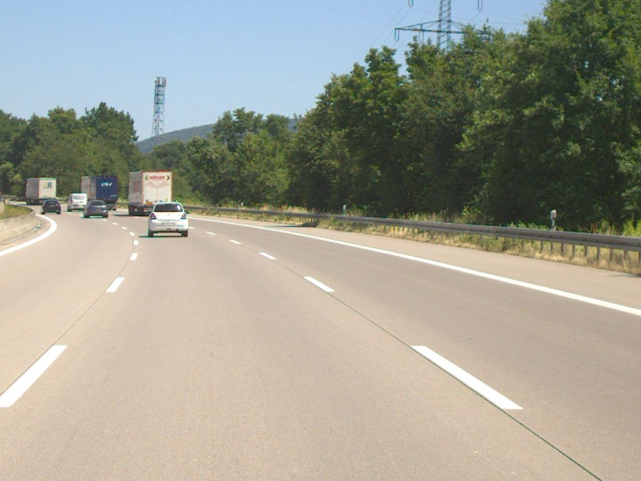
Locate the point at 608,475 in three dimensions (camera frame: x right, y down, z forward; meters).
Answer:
(1.61, 1.31, 10.50)

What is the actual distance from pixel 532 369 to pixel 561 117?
51.0 metres

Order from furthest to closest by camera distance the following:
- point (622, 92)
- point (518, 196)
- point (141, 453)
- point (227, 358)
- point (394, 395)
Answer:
1. point (518, 196)
2. point (622, 92)
3. point (227, 358)
4. point (394, 395)
5. point (141, 453)

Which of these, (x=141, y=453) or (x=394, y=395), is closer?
(x=141, y=453)

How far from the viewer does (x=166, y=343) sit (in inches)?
780

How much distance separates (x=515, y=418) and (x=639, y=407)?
4.56 ft

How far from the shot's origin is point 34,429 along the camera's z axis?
40.4 feet

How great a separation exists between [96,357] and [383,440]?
21.4 ft

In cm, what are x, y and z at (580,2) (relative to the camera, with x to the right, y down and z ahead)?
(973, -884, 6999)

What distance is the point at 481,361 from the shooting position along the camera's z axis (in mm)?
17810

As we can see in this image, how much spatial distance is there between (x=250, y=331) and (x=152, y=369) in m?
4.96

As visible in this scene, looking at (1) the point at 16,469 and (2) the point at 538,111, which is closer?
(1) the point at 16,469

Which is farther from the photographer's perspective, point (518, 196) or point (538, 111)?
point (518, 196)

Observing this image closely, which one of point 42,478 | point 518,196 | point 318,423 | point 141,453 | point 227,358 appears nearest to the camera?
point 42,478

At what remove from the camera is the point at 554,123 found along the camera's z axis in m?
67.0

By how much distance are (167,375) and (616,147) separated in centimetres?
5358

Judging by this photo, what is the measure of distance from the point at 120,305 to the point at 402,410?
13.9 m

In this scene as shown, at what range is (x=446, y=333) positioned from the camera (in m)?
21.4

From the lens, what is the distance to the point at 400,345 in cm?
1974

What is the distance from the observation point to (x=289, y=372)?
1665cm

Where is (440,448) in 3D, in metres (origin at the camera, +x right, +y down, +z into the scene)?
(0.73, 1.27, 11.49)

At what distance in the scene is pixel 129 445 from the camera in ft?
38.0

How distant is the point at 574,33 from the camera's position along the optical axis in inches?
2706
